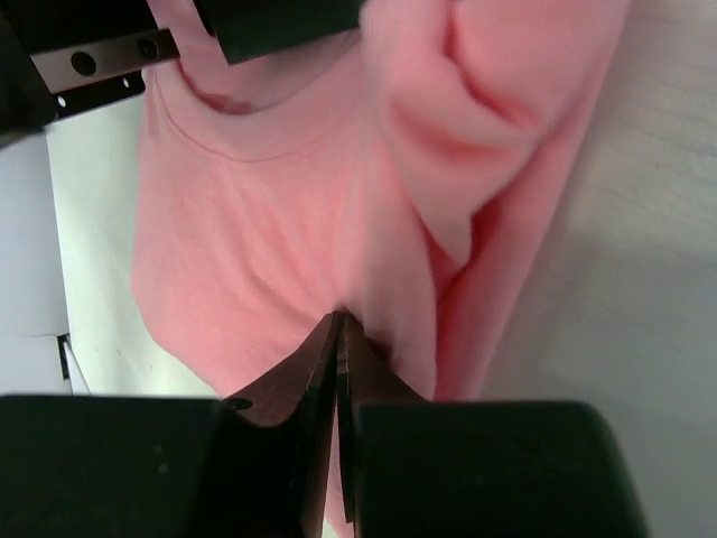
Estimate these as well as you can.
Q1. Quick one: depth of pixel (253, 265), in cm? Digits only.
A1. 17.6

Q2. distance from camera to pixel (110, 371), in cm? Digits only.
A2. 50.0

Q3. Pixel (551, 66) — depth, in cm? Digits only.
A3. 8.2

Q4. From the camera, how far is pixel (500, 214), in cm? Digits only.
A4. 9.8

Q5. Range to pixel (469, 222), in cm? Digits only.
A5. 10.0

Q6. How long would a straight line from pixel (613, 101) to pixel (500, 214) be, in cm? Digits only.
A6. 3.0

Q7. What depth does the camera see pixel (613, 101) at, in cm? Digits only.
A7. 8.3

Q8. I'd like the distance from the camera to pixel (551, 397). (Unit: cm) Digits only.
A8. 10.5

